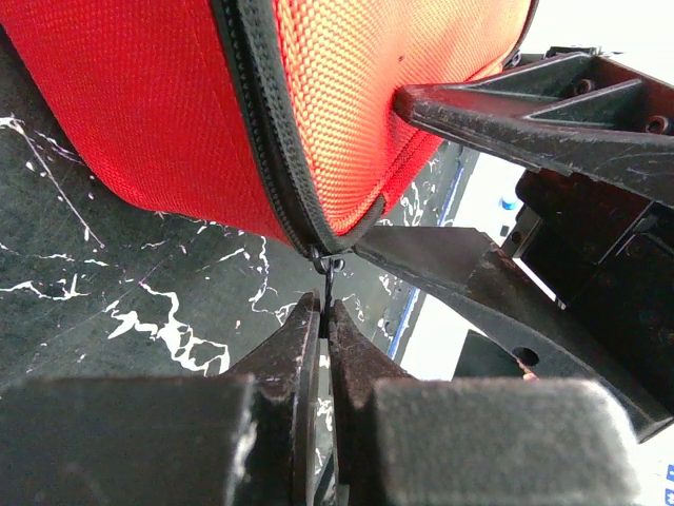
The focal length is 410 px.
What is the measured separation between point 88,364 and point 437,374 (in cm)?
70.0

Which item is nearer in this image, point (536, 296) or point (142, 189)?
point (142, 189)

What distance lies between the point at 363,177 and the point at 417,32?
47mm

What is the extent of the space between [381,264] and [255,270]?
96 millimetres

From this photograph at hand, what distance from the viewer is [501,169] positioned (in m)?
0.83

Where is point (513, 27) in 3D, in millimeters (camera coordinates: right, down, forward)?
(91, -113, 202)

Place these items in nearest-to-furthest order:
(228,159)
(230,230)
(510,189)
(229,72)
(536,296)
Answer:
(229,72) → (228,159) → (536,296) → (230,230) → (510,189)

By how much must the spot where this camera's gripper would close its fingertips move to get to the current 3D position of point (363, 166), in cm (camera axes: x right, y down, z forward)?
(1.2, -4.5, -3.0)

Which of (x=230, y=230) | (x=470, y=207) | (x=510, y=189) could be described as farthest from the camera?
(x=510, y=189)

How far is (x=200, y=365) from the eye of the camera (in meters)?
0.21

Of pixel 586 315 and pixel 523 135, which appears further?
pixel 586 315

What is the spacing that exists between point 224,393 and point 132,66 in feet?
0.28

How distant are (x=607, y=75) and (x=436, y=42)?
0.206 feet

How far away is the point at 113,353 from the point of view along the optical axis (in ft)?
0.54

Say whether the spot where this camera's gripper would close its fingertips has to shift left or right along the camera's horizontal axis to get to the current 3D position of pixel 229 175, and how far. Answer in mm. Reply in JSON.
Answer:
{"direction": "left", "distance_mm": 23}

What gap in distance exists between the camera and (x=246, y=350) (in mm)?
239

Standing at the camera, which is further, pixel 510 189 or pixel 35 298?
pixel 510 189

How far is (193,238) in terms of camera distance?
0.609 ft

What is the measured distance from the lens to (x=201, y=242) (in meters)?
0.19

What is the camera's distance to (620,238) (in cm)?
14.5

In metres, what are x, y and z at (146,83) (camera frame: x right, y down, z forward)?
(-0.042, -0.039, 0.093)

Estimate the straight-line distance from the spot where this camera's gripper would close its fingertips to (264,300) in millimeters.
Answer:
102

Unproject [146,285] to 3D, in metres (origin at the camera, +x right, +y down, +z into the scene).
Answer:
(-0.075, 0.012, 0.170)

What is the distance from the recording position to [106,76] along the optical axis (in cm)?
9.7

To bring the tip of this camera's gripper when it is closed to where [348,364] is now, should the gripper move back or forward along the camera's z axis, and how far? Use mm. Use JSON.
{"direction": "back", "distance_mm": 62}

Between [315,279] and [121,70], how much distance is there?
20.8 cm

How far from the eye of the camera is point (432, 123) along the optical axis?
4.85 inches
